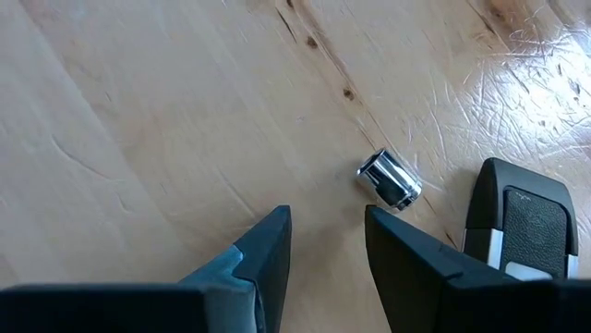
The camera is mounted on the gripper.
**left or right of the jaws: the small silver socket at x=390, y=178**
right

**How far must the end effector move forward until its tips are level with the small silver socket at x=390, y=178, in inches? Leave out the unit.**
0.4

